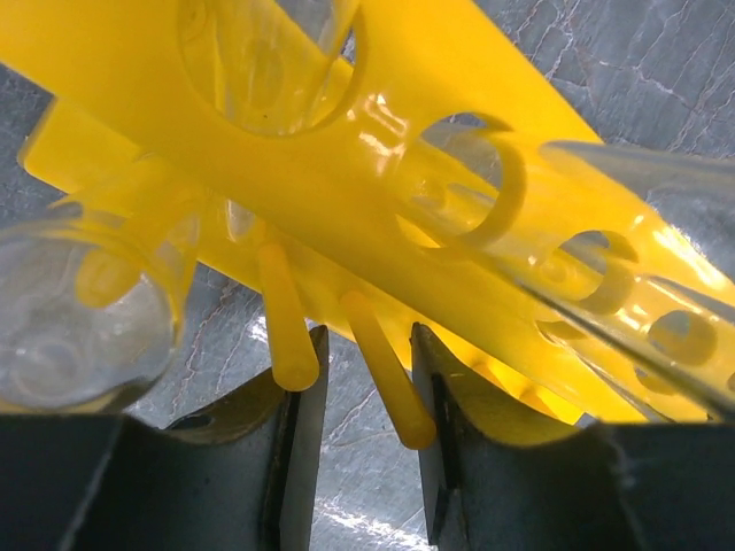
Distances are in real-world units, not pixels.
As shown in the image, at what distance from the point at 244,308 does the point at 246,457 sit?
110 millimetres

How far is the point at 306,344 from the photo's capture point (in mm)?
100

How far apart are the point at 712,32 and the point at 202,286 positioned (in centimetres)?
21.1

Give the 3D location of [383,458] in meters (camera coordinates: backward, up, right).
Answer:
(-0.203, -0.082, 0.004)

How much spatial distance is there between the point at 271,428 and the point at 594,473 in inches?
1.87

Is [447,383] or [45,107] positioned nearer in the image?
[447,383]

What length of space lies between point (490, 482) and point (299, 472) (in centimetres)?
5.1

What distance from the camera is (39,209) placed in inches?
5.11

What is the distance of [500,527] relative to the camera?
0.187 ft

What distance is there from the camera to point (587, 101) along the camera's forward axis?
166 mm

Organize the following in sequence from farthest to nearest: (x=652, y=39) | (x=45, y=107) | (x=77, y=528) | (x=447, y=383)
(x=652, y=39) → (x=45, y=107) → (x=447, y=383) → (x=77, y=528)

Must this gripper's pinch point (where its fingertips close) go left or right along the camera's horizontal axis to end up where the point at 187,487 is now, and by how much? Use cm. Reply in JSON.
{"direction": "left", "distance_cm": 1.7}

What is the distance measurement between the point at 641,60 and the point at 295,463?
18.2 cm

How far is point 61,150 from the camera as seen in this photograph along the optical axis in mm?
120

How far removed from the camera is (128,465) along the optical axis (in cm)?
3.5

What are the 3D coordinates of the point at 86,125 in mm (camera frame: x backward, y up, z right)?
(-119, 41, -77)

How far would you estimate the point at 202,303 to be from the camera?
154 mm

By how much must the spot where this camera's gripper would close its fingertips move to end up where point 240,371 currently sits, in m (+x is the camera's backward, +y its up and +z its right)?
(-0.018, -0.016, -0.048)

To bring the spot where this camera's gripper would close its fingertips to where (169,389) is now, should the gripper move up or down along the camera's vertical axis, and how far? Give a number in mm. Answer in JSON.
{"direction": "down", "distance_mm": 22}

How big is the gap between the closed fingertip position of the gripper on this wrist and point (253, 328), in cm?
4.4

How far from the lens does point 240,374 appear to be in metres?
0.168

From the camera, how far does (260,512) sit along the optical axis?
6.2 centimetres

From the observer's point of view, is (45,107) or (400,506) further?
(400,506)

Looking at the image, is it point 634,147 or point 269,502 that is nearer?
point 269,502

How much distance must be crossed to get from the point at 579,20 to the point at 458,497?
161 mm

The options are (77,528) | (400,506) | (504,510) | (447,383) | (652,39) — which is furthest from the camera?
(400,506)

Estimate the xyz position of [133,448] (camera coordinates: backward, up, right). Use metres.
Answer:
(-0.035, -0.014, -0.019)
